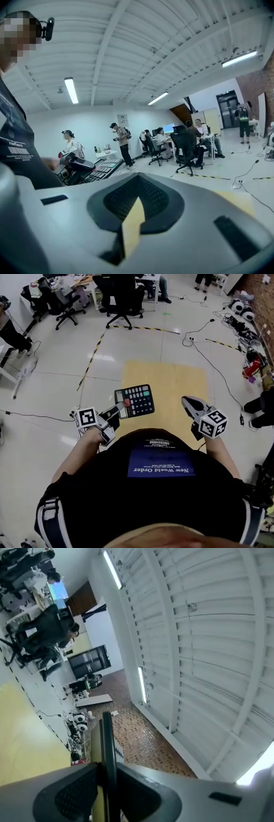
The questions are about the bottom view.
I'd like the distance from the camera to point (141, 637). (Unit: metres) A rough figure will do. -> 3.32 m.
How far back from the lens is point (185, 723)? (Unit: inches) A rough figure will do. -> 109 in.
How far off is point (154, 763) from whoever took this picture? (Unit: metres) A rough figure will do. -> 2.29 m.
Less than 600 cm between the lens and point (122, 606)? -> Yes.
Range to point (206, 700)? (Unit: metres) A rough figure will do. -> 2.06 m.
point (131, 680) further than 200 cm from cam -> Yes.
